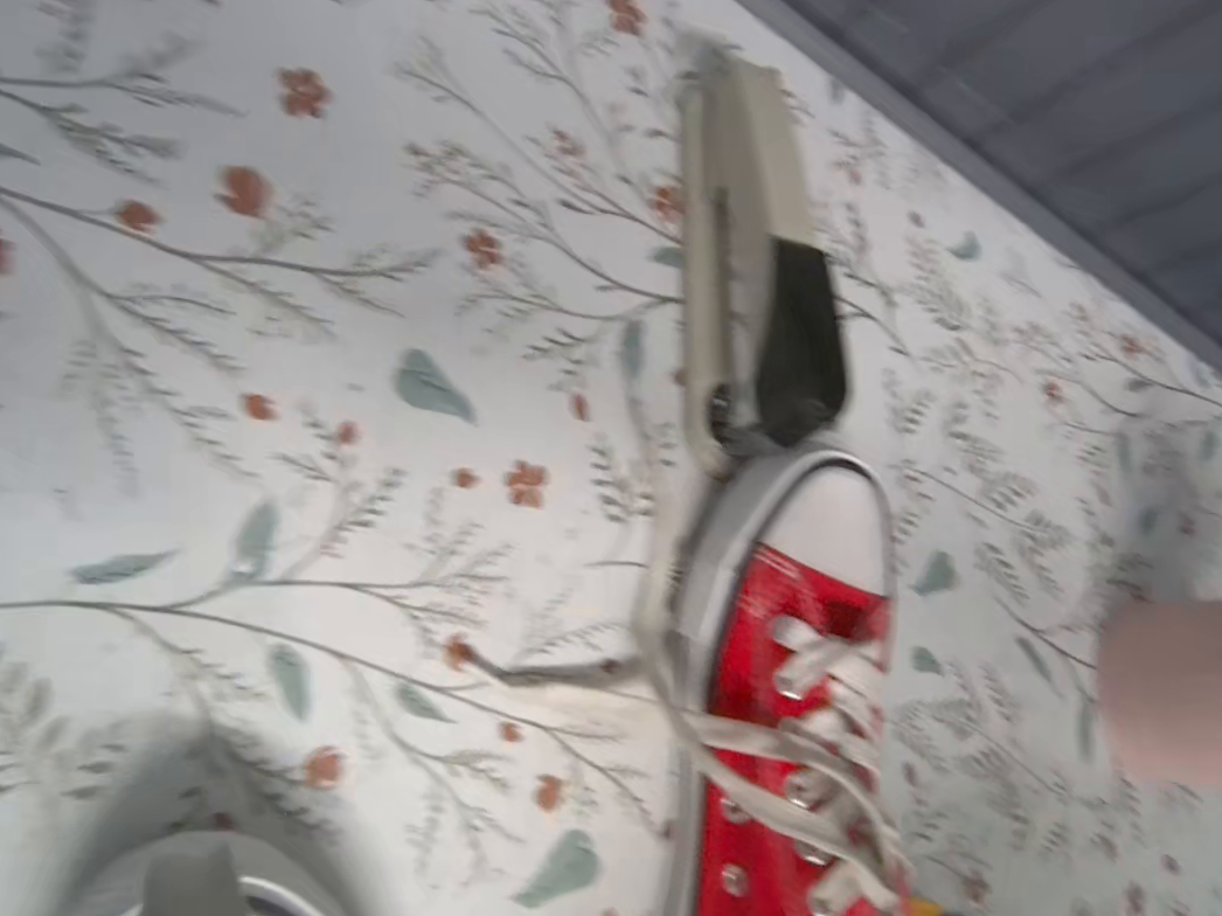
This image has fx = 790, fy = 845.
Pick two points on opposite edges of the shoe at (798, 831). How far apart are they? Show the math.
True span ≈ 7.0 cm
Edges: (676, 825), (890, 837)
Apparent span = √((890 − 676)² + (837 − 825)²) = 214 px
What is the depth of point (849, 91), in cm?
38.5
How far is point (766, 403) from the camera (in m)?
0.282
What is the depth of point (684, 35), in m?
0.339
